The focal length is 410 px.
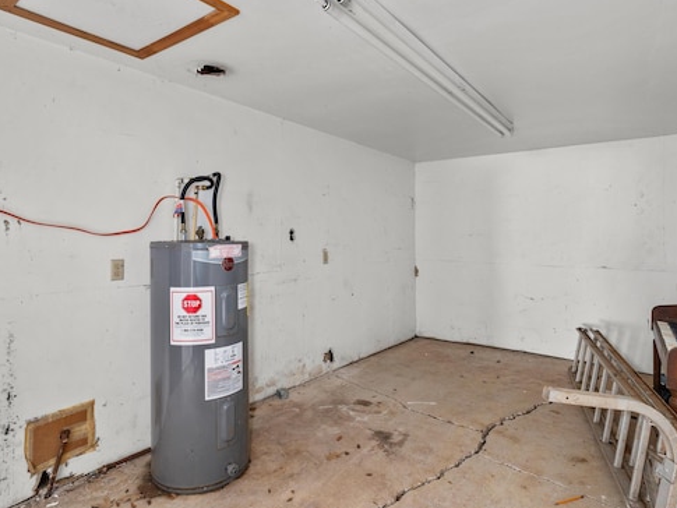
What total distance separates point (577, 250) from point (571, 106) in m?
1.78

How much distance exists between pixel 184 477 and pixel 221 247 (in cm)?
114

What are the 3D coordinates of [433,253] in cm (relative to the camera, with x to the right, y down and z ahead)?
(115, -1, 508)

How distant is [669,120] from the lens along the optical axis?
3.37 metres

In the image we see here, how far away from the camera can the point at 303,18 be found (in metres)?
1.73

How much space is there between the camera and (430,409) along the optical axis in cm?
305

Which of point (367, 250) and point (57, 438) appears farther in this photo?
point (367, 250)

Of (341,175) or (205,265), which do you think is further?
(341,175)

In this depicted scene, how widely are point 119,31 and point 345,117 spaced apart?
1.79 metres

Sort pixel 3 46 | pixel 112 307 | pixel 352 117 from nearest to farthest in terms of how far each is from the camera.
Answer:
pixel 3 46 < pixel 112 307 < pixel 352 117

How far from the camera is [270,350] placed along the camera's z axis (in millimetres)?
3225

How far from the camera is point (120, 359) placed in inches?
87.7

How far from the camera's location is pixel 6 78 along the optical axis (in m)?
1.78

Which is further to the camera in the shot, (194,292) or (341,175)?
(341,175)

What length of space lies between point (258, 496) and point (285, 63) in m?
2.23

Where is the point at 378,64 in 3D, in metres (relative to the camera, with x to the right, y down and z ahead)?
(0.22, -1.04, 2.23)

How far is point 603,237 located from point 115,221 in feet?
14.0

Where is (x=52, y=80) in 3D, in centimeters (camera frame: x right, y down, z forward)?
(-141, -86, 193)

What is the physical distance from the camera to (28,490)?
74.5 inches

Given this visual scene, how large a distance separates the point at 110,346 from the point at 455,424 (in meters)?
2.21

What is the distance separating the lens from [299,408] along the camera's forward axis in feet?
9.96

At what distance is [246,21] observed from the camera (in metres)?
1.75

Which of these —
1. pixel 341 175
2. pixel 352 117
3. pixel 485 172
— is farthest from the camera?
pixel 485 172
